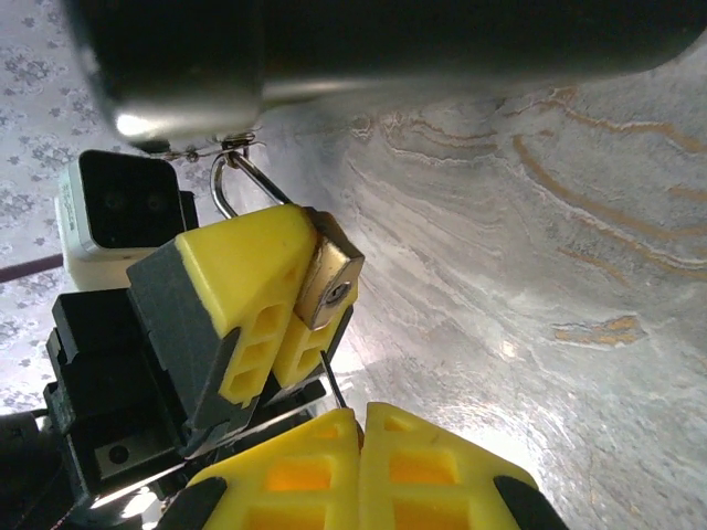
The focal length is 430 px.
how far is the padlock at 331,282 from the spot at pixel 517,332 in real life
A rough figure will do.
It's about 5 centimeters.
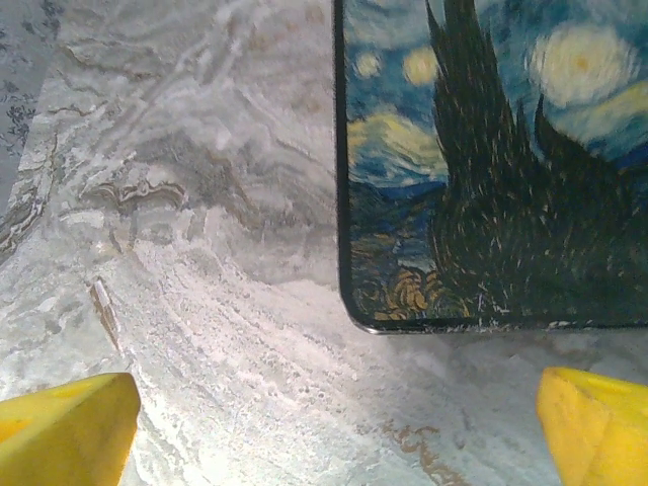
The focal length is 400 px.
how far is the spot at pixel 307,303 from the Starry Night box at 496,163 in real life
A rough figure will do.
It's about 13 centimeters.
